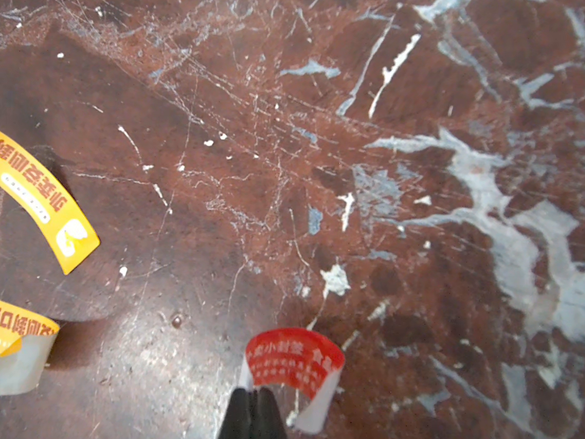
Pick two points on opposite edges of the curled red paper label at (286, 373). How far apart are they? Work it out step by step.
Physical size ≈ 3.1 cm
Edges: (243, 358), (335, 391)
Size in the image = sqrt((335 - 243)^2 + (391 - 358)^2) = 98 px
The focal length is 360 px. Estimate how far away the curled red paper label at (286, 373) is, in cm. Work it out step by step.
Distance = focal length * physical size / size in the image = 360 * 3.1 / 98 = 11.4 cm
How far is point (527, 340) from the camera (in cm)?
10.9
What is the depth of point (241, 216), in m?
0.14
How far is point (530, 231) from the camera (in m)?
0.11
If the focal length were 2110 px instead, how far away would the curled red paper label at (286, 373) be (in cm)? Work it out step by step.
Distance = focal length * physical size / size in the image = 2110 * 3.1 / 98 = 66.7 cm
